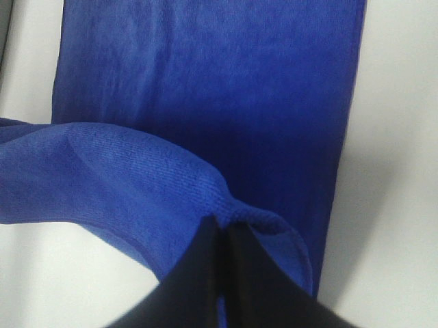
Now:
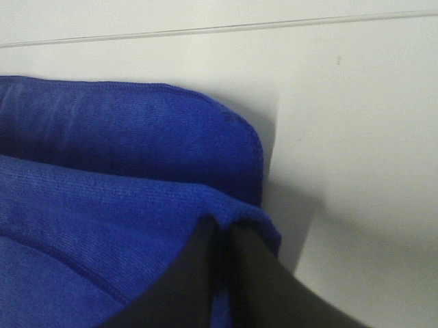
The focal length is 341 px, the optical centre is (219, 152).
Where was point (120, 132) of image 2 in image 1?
out of view
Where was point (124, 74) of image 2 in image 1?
out of view
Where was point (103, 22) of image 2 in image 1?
out of view
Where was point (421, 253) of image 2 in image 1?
out of view
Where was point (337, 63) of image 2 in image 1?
out of view
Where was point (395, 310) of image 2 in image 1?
out of view
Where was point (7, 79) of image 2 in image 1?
out of view
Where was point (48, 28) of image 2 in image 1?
out of view
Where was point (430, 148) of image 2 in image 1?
out of view
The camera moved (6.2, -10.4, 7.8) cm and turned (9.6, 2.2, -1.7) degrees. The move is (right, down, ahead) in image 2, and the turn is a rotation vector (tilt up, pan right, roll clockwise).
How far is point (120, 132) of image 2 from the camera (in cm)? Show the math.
Match in image 1: out of view, so can't triangulate
Depth by eye ~ 21.4 cm
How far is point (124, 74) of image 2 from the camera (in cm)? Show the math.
Match in image 1: out of view, so can't triangulate
Depth by eye ~ 23.6 cm
